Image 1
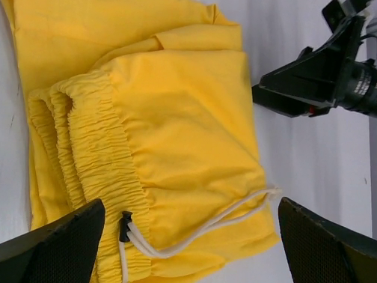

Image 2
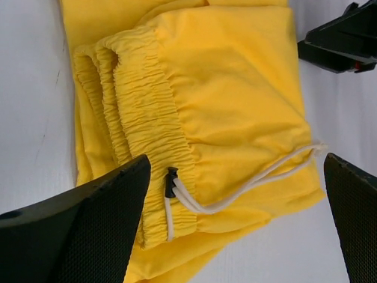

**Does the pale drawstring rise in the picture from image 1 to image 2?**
yes

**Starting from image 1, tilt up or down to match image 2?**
down

